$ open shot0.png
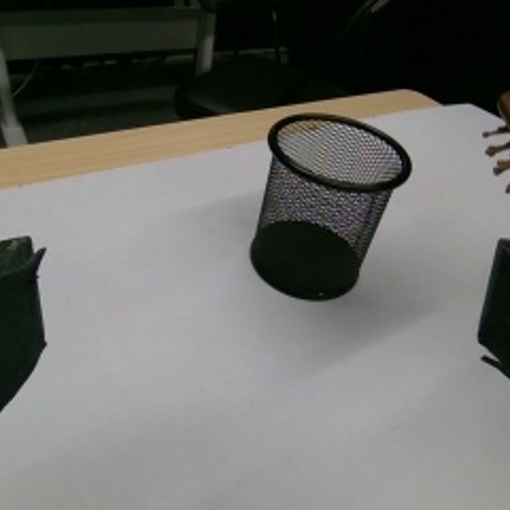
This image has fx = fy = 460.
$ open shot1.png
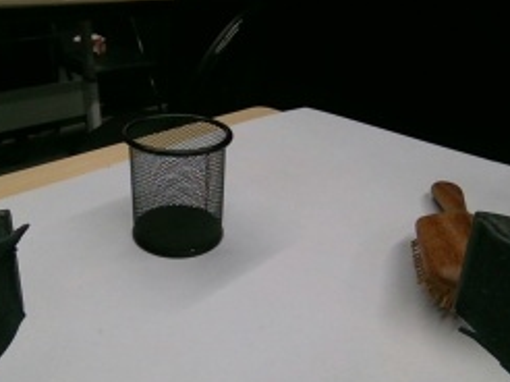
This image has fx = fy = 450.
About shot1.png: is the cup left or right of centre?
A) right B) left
B

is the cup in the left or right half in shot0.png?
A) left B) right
B

